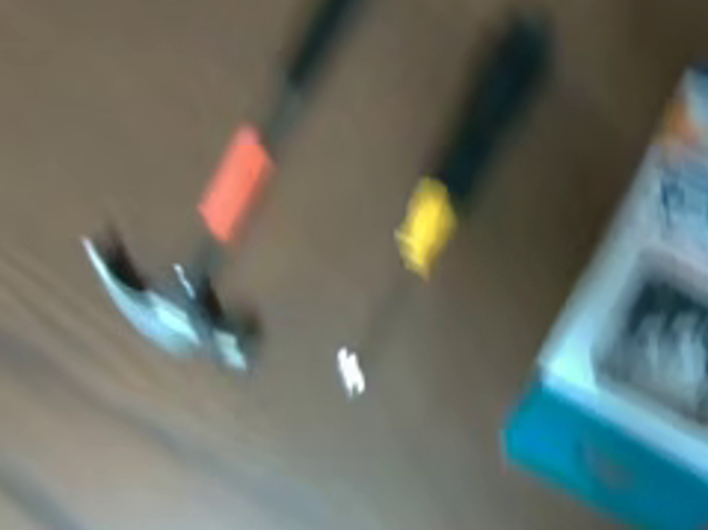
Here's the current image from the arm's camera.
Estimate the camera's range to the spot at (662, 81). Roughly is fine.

Roughly 0.36 m.

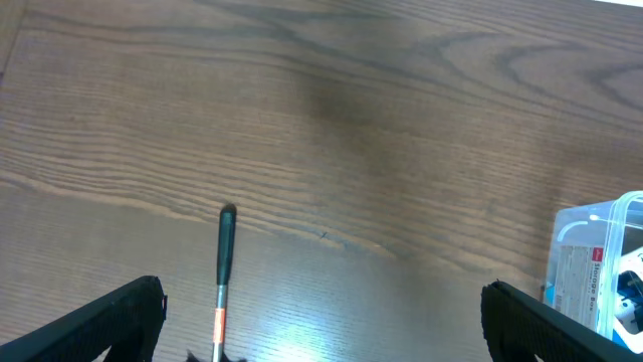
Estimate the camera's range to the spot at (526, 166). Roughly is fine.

Roughly 0.38 m.

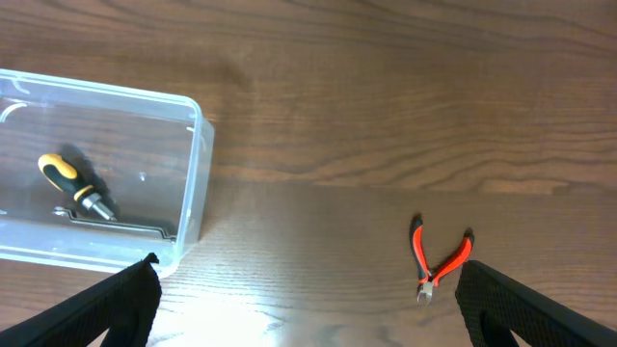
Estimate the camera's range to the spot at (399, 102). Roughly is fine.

Roughly 0.42 m.

